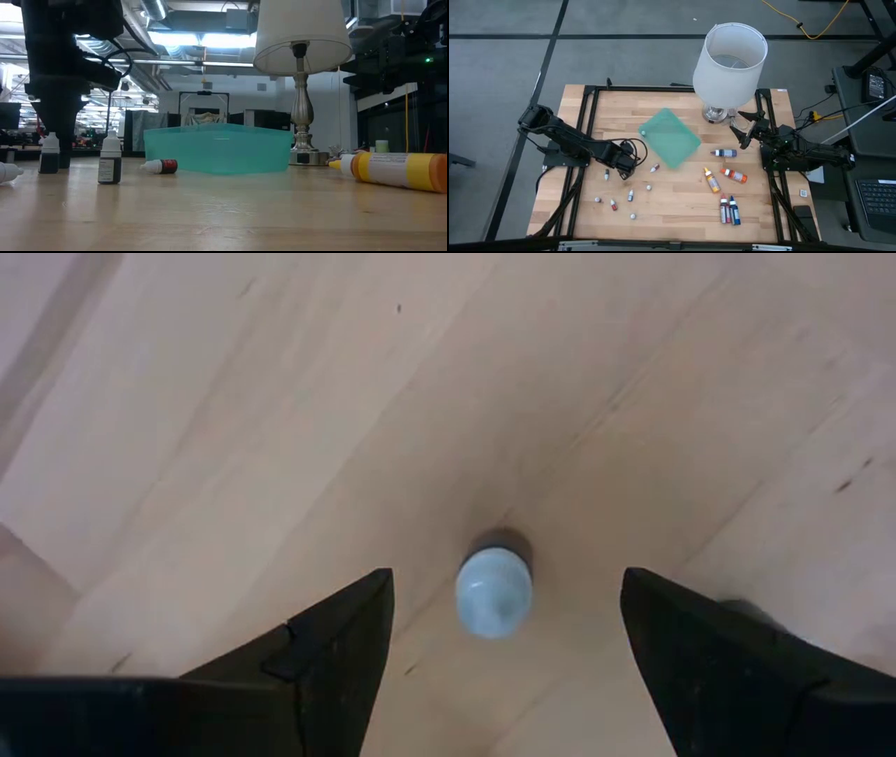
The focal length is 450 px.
Please report the distance between the lens and the tiny white-capped dropper bottle at (493, 593). Measure in inches. -> 4.2 in
What's the camera depth reading for pixel (548, 531) in inches? -> 5.1 in
distance from camera to pixel (132, 346) in inches? -> 5.4 in
Estimate the distance between the camera and pixel (635, 341). Measure in inches. -> 4.6 in
Report the depth value at pixel (39, 456). Measure in inches. -> 5.8 in
Estimate the distance between the camera and pixel (164, 543). Measure in inches. -> 5.8 in
Is pixel (587, 636) in excess of 10 in from the lens? -> no
How far away from the viewer does pixel (39, 378) sit in inches? -> 5.7 in
